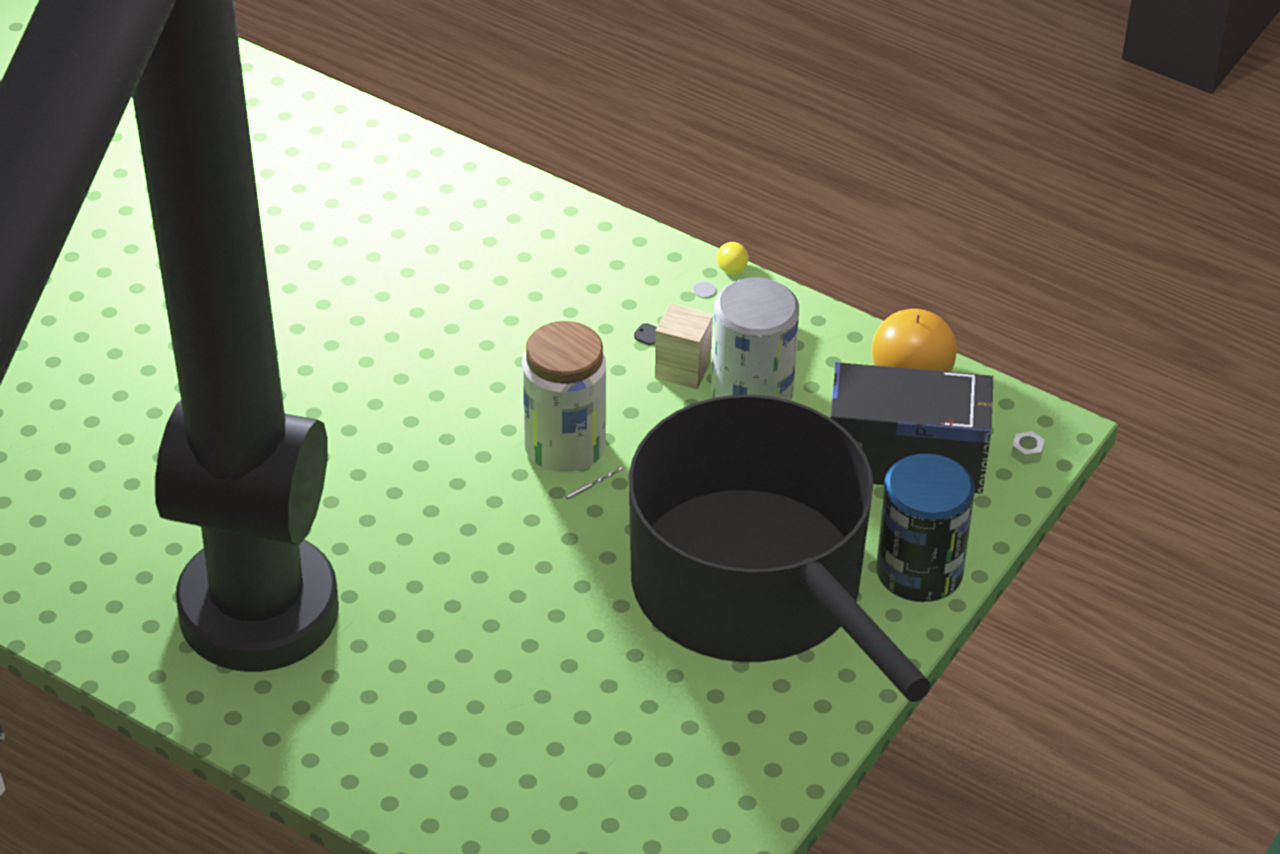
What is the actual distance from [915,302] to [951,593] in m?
1.251

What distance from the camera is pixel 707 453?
8.390 ft

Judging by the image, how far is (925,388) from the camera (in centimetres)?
258.0

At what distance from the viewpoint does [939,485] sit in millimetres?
2457

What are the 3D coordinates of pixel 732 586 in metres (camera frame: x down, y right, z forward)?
(0.127, 0.074, 2.397)

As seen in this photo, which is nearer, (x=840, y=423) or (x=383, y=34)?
(x=840, y=423)

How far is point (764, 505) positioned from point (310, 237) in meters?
0.540

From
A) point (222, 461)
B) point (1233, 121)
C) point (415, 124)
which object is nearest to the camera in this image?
point (222, 461)

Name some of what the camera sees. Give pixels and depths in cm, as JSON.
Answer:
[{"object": "jar", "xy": [564, 396], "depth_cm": 254.0}, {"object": "block", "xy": [683, 346], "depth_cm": 265.7}]

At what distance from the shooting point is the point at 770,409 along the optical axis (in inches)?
99.47

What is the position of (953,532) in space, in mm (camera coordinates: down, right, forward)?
(86, 256, 2455)

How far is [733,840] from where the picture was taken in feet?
7.672

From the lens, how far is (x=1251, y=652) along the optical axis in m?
3.336

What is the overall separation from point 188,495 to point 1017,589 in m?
1.324

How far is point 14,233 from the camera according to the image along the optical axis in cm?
184.0

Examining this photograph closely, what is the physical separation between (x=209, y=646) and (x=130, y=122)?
0.707 metres

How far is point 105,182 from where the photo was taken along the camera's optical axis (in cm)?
287.5

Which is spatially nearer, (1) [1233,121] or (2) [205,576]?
(2) [205,576]
